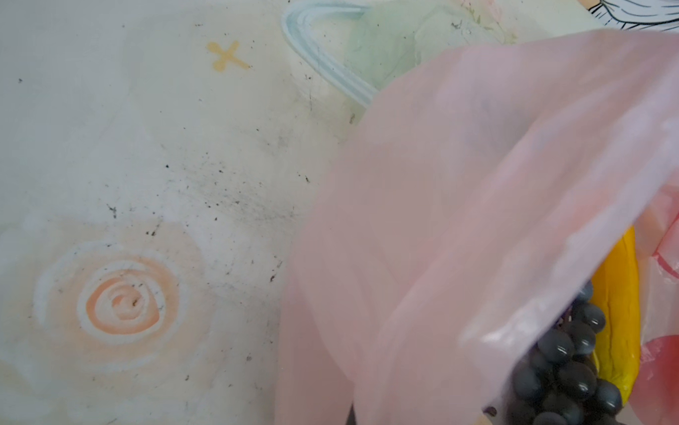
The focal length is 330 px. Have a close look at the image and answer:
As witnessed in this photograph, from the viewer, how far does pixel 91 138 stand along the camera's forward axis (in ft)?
0.551

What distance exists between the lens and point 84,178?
16.1 centimetres

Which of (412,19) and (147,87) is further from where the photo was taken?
(412,19)

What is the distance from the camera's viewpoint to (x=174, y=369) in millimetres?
147

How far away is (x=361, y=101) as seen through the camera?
224 mm

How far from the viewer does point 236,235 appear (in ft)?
0.565

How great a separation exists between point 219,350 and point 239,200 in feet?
0.223

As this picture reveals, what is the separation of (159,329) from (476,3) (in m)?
0.345

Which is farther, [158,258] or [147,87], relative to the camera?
[147,87]

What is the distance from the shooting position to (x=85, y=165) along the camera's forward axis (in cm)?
16.3

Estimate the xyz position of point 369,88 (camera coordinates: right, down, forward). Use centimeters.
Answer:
(2.1, -7.9, 23.0)

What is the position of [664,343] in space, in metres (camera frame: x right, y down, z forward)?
(0.204, 0.076, 0.187)

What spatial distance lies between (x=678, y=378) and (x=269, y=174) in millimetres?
260

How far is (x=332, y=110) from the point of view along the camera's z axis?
0.707 ft

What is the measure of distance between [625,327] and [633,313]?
1.1cm

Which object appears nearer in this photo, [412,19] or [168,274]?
[168,274]

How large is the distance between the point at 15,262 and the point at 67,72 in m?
0.085

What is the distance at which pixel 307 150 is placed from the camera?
0.200 meters

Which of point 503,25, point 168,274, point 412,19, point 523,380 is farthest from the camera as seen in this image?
point 503,25

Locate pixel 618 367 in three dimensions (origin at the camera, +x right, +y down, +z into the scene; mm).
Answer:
(172, 89, 188)

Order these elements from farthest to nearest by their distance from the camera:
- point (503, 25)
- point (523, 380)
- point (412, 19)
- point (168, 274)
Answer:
point (503, 25) > point (412, 19) > point (523, 380) > point (168, 274)

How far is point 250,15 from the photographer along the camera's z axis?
0.219 metres
